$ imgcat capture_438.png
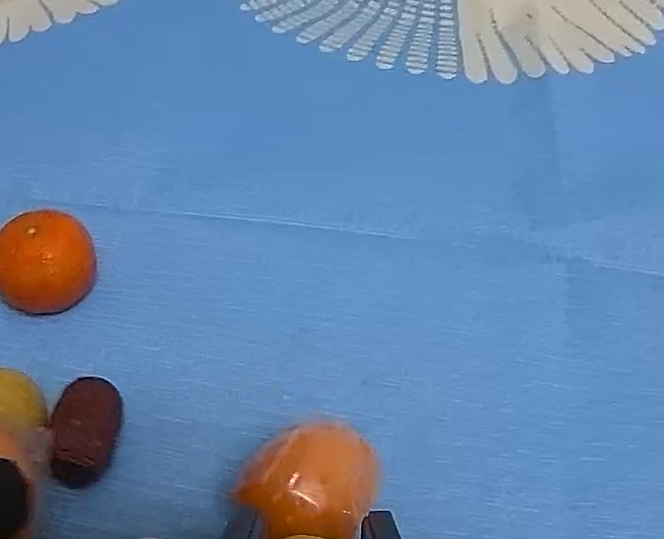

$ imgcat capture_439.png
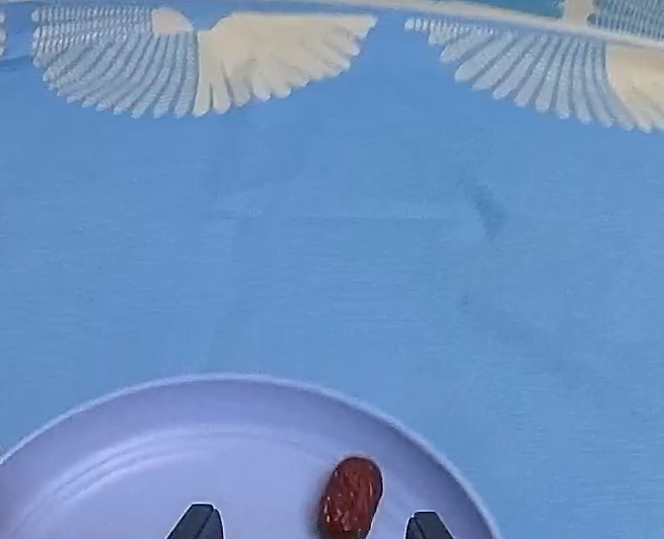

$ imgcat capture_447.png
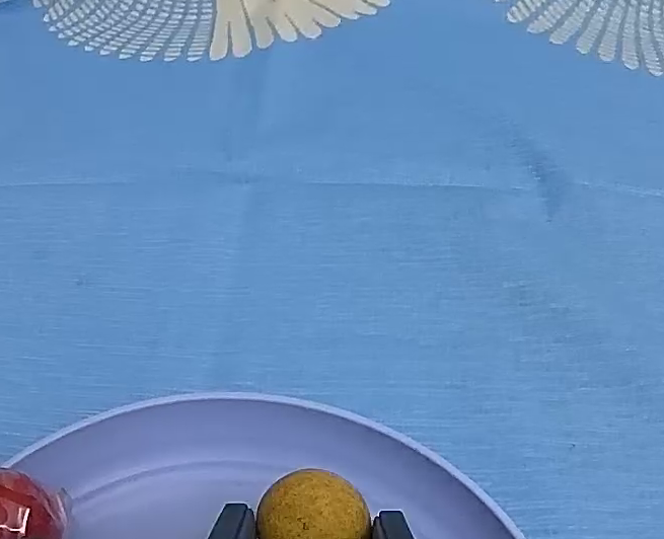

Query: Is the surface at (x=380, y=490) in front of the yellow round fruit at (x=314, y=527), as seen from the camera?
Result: No.
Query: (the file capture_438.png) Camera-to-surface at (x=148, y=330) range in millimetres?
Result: 244
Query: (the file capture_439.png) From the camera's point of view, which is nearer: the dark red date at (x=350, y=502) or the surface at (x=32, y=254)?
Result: dark red date at (x=350, y=502)
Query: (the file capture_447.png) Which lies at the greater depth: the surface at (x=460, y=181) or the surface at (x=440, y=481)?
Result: surface at (x=460, y=181)
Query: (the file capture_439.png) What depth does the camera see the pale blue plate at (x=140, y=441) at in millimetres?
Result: 281
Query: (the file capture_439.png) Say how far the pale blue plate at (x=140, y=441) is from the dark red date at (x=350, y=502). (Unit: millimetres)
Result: 87
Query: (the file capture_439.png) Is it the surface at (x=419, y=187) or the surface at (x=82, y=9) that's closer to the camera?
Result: surface at (x=419, y=187)
